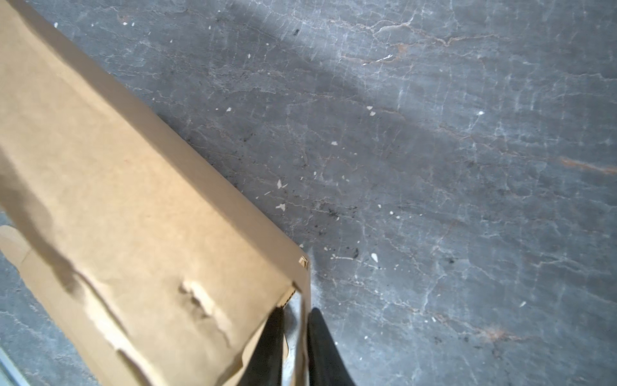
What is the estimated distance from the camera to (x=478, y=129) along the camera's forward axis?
0.222 meters

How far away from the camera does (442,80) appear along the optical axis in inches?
9.17

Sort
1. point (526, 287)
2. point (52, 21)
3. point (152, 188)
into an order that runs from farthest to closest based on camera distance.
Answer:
1. point (52, 21)
2. point (526, 287)
3. point (152, 188)

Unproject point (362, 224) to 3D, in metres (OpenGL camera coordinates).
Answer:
(0.071, -0.031, -0.230)

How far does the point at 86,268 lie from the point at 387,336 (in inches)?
9.52

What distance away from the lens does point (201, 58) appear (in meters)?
0.286

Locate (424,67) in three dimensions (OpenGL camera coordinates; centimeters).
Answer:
(14.2, 13.0, -23.7)

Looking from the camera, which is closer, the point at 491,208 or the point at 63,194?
the point at 63,194

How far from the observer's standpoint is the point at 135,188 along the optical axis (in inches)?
2.77

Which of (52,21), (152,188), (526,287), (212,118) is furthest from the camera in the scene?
(52,21)

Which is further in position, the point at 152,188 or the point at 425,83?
the point at 425,83

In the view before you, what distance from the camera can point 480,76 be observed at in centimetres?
22.7

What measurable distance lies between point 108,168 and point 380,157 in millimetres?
226

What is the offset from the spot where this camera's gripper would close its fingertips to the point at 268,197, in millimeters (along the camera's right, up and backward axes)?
(-31, 47, -156)

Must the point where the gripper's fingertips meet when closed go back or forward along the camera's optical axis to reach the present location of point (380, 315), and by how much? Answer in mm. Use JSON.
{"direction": "forward", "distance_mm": 123}

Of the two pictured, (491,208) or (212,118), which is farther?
(212,118)

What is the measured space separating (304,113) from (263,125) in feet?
0.165

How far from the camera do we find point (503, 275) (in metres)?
0.205

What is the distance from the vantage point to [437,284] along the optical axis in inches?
8.37

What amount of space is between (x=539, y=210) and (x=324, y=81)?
24.7cm

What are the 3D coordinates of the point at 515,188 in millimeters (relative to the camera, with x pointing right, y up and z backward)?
(215, 5, -211)

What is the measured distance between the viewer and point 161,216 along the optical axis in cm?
6.9

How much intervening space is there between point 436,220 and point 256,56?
0.274 metres

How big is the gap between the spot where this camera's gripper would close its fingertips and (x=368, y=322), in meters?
0.162

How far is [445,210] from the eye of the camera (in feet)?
0.717

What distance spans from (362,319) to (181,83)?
0.344 meters

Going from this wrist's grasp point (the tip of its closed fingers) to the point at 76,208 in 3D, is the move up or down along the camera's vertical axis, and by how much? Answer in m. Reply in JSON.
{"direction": "up", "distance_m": 0.046}
